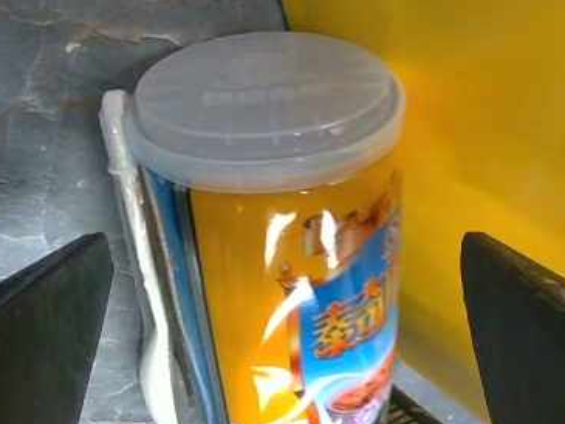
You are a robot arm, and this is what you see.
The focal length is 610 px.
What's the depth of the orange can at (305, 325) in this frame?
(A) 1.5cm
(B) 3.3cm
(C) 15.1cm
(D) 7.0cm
(C) 15.1cm
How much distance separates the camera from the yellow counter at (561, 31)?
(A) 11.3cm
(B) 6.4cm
(A) 11.3cm
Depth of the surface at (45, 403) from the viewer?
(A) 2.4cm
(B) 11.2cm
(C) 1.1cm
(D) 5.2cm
(B) 11.2cm
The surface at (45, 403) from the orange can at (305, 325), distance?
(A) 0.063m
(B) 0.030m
(A) 0.063m
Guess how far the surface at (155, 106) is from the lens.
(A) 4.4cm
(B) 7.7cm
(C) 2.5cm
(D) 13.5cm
(D) 13.5cm
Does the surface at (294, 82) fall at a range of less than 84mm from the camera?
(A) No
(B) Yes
(A) No
